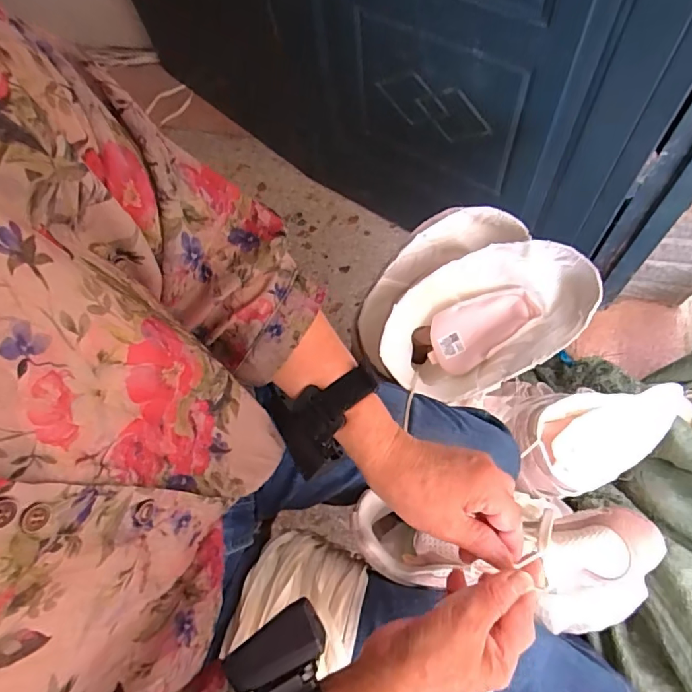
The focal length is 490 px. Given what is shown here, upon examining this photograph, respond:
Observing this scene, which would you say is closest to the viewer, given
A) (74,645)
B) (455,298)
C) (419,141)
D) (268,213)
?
(74,645)

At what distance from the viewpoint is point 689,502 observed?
2.287 ft

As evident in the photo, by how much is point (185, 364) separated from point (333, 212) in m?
0.928

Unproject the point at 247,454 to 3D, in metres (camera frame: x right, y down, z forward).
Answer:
(-0.068, 0.075, 0.337)

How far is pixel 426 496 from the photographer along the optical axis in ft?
1.007

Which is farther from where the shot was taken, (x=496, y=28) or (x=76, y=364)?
(x=496, y=28)

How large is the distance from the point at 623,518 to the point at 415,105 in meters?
0.658

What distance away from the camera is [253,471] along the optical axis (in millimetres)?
338

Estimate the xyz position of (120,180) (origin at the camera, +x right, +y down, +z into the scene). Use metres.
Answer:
(-0.113, -0.083, 0.244)

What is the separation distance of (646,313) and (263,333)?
2.985 ft

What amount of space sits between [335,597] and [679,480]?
1.945ft

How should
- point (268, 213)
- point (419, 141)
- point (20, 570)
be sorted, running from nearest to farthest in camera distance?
1. point (20, 570)
2. point (268, 213)
3. point (419, 141)

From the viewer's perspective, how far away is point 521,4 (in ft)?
1.834

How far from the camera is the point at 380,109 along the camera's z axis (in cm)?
84.8

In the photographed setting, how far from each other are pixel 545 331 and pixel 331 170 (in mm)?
751

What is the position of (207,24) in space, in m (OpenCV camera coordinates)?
(-0.290, -0.671, 1.020)

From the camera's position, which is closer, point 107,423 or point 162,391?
point 107,423

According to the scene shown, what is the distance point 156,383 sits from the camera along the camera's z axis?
0.247m

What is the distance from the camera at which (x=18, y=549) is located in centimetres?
18.6

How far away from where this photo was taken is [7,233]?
173 millimetres

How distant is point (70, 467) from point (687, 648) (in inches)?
28.24

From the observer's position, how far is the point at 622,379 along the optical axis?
821mm

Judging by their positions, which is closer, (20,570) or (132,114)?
(20,570)
